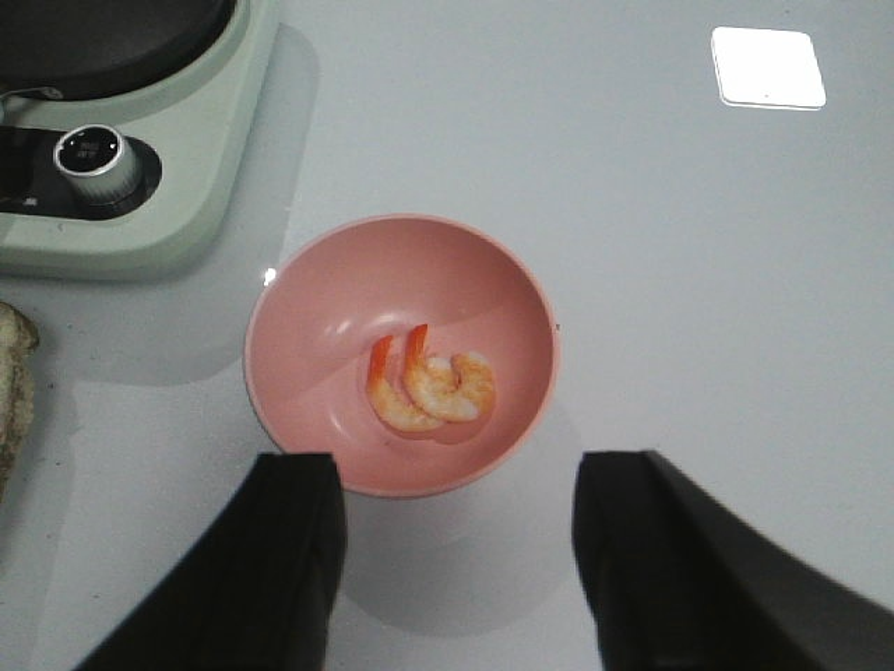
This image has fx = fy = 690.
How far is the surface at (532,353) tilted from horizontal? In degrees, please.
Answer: 65 deg.
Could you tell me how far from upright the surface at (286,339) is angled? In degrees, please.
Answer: 25 deg.
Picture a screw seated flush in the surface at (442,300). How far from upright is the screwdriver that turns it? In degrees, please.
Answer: 46 deg.
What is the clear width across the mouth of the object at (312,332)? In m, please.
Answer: 0.13 metres.
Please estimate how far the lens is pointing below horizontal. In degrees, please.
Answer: 64 deg.
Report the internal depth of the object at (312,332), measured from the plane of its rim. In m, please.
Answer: 0.05 metres.
